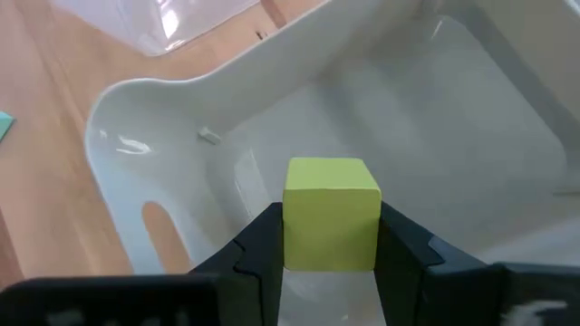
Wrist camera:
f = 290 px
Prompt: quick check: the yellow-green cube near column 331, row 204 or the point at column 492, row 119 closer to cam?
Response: the yellow-green cube near column 331, row 204

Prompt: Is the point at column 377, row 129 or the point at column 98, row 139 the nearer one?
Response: the point at column 98, row 139

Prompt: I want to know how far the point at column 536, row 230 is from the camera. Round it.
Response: ~6in

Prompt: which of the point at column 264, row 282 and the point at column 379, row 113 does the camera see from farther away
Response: the point at column 379, row 113

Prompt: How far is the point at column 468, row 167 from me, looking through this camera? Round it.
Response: ~6in

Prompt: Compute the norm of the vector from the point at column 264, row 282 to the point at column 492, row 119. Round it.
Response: ~6in

